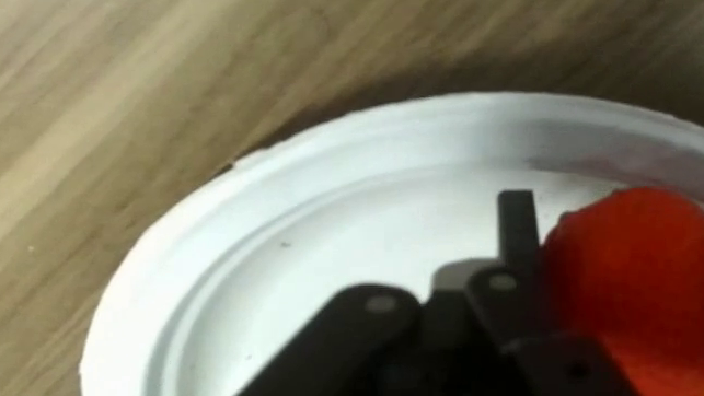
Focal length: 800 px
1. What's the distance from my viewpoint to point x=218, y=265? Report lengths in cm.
20.1 cm.
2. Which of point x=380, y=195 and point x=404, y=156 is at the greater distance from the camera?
Point x=380, y=195.
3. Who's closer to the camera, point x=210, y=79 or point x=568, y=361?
Point x=568, y=361.
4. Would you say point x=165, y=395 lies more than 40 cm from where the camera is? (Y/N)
N.
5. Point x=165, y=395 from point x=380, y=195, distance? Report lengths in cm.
8.0 cm.
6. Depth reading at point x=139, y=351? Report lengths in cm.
21.2 cm.
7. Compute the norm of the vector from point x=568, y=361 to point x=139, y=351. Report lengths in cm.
13.9 cm.
